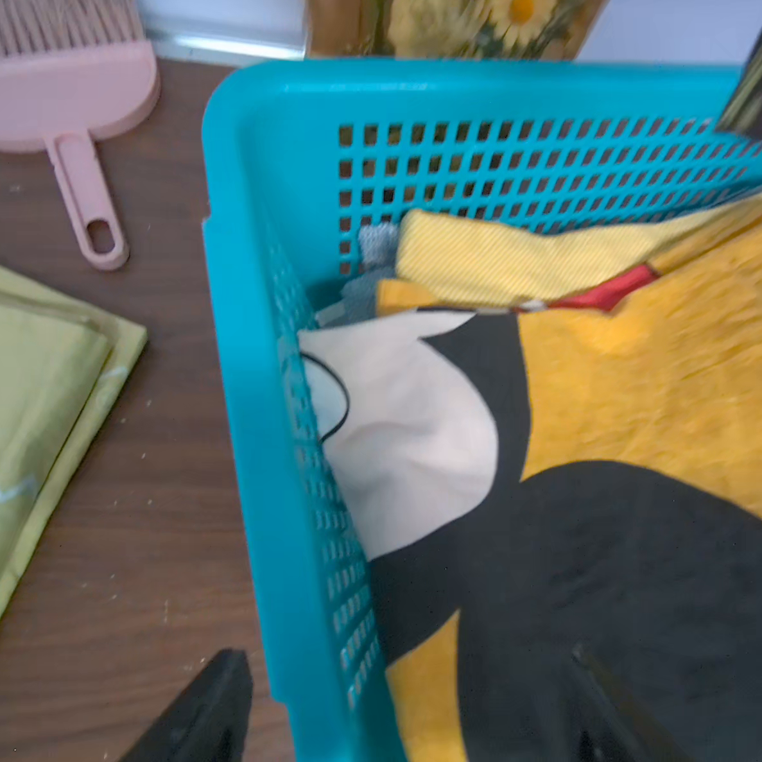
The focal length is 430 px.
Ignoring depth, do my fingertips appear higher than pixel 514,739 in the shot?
yes

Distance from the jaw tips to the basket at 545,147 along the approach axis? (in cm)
16.8

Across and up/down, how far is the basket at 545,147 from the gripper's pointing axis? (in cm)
right 6.6 / up 9.4

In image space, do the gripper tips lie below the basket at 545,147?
yes

